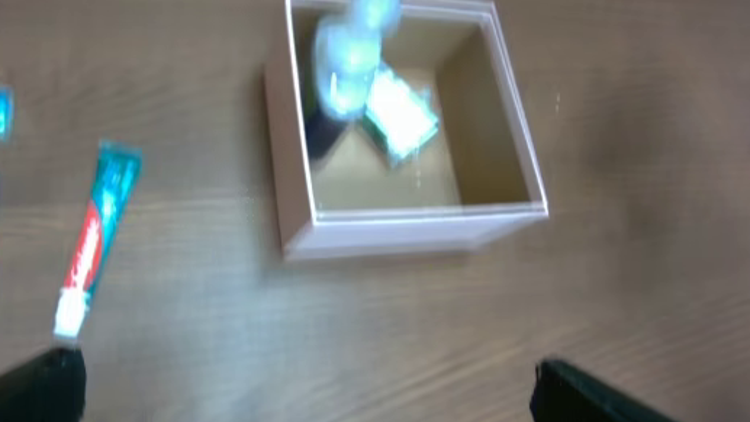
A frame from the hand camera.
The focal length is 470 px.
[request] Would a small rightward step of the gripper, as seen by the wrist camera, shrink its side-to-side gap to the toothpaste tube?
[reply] No
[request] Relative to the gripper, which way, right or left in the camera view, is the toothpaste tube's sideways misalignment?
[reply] Left
